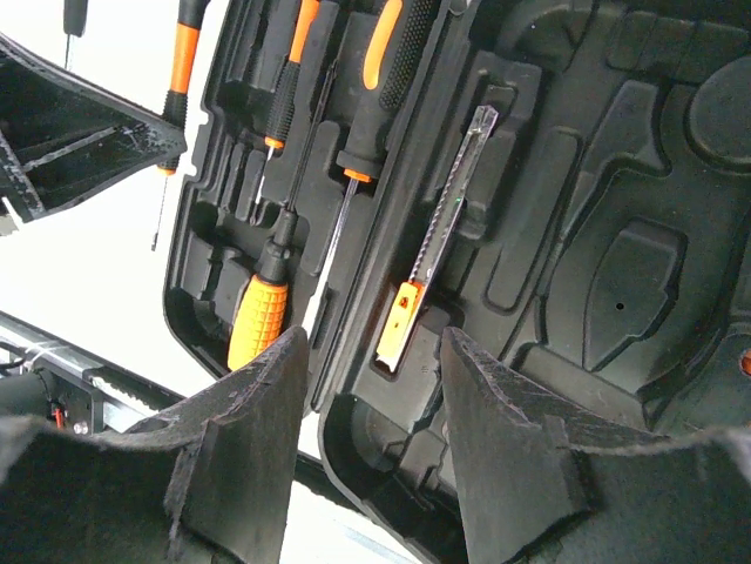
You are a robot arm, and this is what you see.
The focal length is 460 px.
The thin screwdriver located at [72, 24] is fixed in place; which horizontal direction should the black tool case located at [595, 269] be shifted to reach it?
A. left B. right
A.

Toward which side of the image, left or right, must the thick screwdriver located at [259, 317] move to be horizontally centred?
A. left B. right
B.

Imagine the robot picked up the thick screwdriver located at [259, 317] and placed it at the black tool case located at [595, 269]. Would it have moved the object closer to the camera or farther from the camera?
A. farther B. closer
B.

